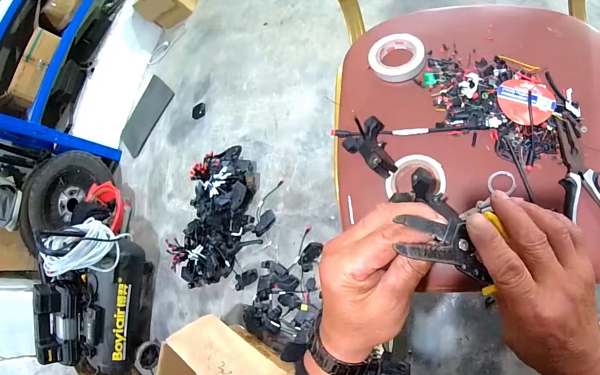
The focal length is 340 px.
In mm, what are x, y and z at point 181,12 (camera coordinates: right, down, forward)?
(-654, -891, 1473)

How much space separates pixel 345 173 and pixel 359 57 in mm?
167

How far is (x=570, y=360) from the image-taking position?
0.15 meters

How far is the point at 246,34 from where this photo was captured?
48.43 inches

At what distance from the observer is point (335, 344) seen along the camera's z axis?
240 millimetres

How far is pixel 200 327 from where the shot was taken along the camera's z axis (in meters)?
0.75

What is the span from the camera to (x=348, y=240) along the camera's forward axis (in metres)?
0.23

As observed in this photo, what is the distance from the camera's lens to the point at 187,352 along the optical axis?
26.79 inches

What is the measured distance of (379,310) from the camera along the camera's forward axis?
21.3cm

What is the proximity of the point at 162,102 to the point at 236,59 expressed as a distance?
411 millimetres

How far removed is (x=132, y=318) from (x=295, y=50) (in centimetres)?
108.4

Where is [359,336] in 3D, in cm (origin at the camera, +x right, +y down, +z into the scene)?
(4.1, 10.8, 22.5)

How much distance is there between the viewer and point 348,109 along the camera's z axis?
1.369ft

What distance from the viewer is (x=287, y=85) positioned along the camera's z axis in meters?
1.06

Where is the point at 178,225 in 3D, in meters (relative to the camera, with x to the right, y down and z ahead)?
(-0.445, 0.116, 1.157)
